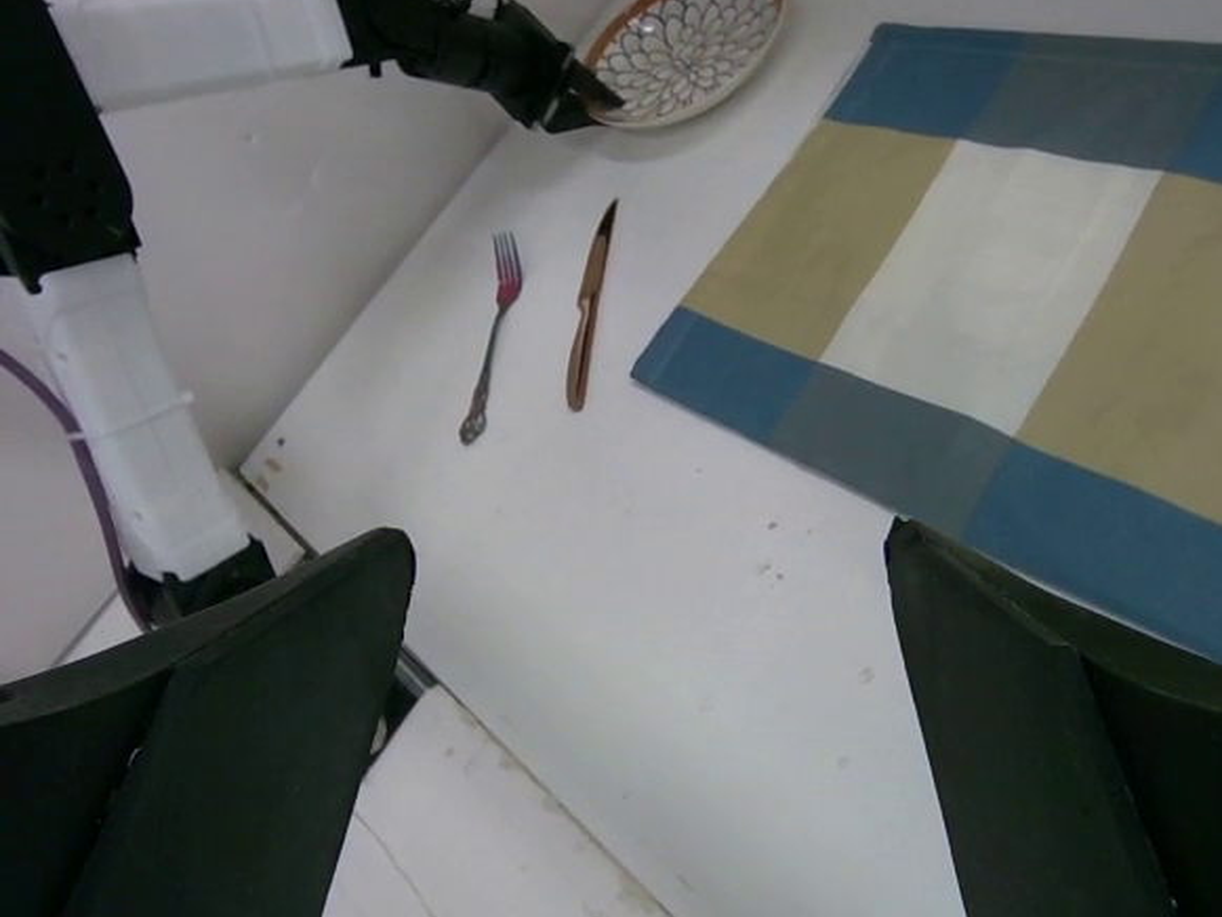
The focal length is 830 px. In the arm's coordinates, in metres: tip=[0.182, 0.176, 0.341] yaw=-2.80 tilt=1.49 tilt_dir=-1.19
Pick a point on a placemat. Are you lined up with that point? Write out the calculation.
Placemat: at (1031, 301)
Going straight down, the gripper lands at: (969, 824)
Offset right in the image ≈ 0.094 m
Offset up in the image ≈ 0.276 m
Image right, in the arm's axes = (cos(yaw), sin(yaw)) = (cos(-2.80), sin(-2.80)) = (-0.942, -0.335)
Image up, in the arm's axes = (-sin(yaw), cos(yaw)) = (0.335, -0.942)
Move = offset right * image right + offset up * image up = 0.094 * (-0.942, -0.335) + 0.276 * (0.335, -0.942) = (0.004, -0.291) m
Goal = tip + move = (0.182, 0.176) + (0.004, -0.291) = (0.186, -0.115) m
Length of the move = sqrt(0.004^2 + (-0.291)^2) = 0.291 m
Lined up (within 0.02 m)? 0.291 >= 0.02, so no
